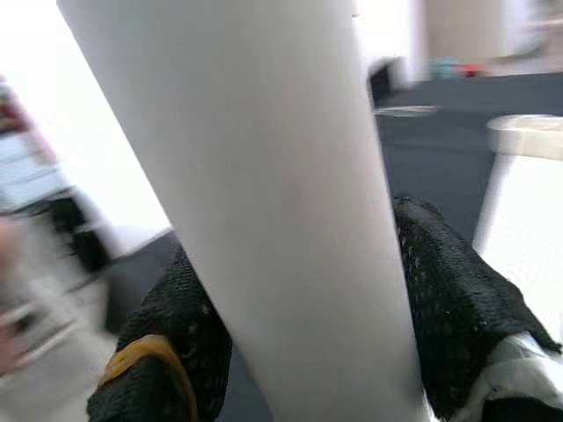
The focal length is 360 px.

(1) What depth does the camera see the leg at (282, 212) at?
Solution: Its depth is about 5.3 centimetres.
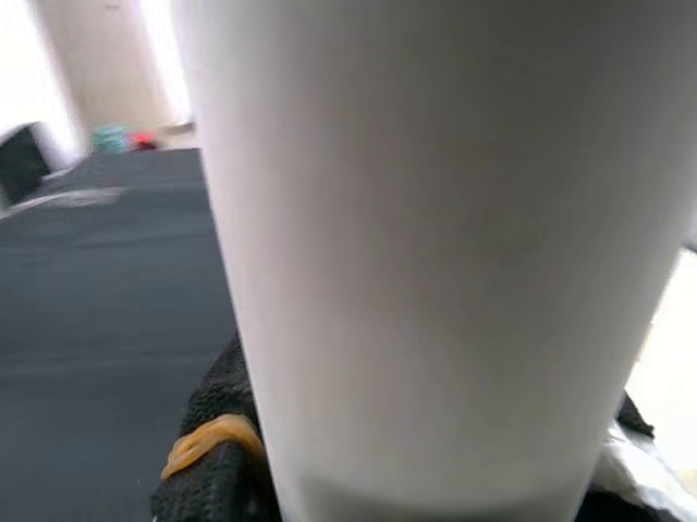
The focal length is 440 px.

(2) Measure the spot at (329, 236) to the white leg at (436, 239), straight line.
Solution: roughly 1.1 centimetres
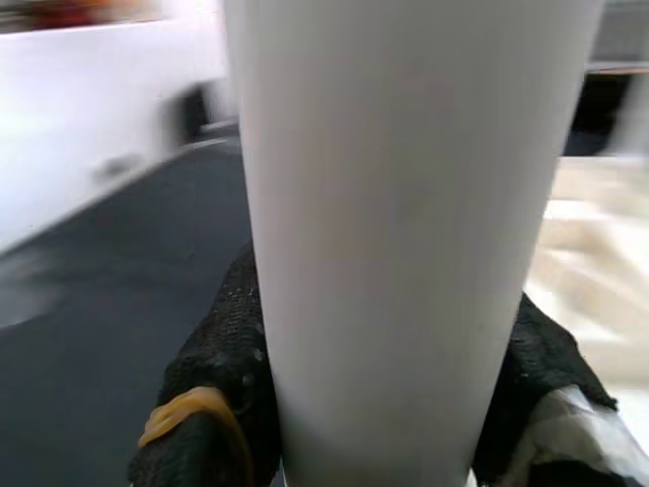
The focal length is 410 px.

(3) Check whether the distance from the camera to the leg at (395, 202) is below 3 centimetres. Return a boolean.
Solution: False
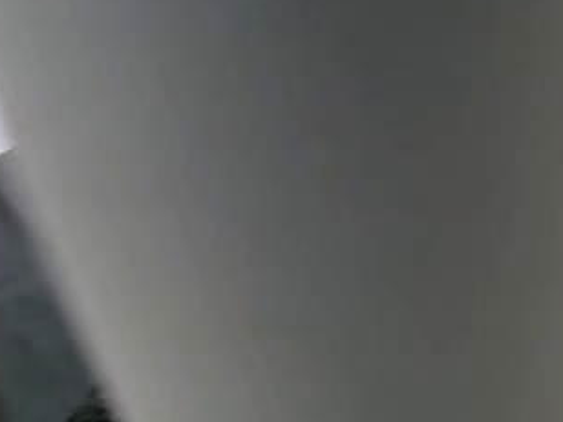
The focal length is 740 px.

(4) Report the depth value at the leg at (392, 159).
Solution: Maybe 4.2 centimetres.
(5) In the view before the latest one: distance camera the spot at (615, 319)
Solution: Around 25.0 centimetres.
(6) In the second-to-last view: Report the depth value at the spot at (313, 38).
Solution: Maybe 4.1 centimetres.
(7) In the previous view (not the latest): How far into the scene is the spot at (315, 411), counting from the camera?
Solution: The spot at (315, 411) sits about 5.6 centimetres away.
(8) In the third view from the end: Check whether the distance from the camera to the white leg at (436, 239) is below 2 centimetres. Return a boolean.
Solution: False
